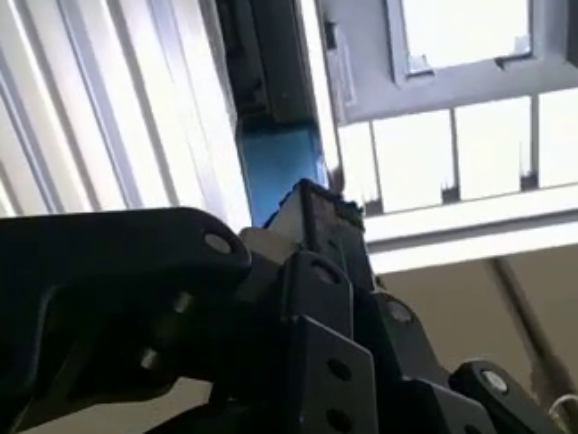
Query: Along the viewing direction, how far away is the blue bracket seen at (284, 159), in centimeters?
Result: 17.9 centimeters
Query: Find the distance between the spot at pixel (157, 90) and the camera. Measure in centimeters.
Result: 33.4 centimeters
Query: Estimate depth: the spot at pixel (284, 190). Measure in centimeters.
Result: 18.2 centimeters
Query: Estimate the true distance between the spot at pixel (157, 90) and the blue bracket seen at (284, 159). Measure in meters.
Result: 0.172 meters
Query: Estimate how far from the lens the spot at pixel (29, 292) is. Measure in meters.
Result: 0.083 meters
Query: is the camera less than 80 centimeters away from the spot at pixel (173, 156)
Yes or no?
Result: Yes
